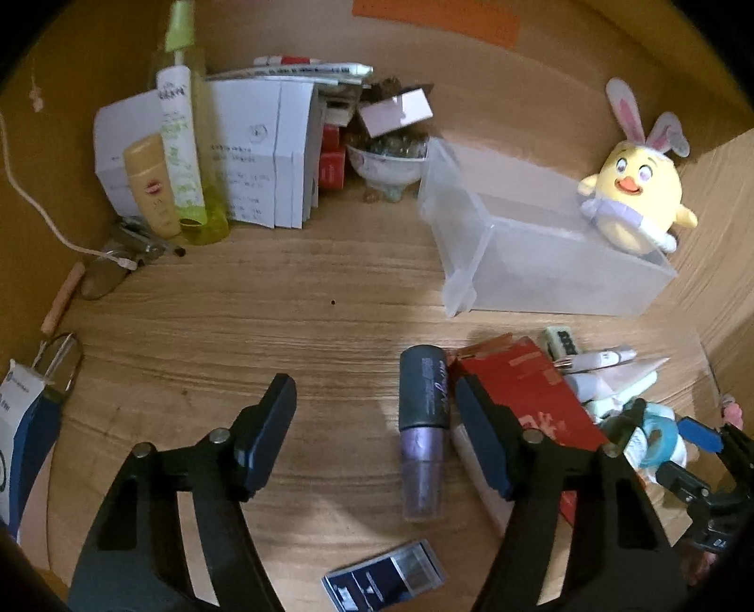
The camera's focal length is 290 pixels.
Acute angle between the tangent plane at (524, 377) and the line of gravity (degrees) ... 86
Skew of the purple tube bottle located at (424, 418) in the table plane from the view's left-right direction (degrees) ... 89
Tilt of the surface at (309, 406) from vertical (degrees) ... 90
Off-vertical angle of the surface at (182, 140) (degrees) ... 0
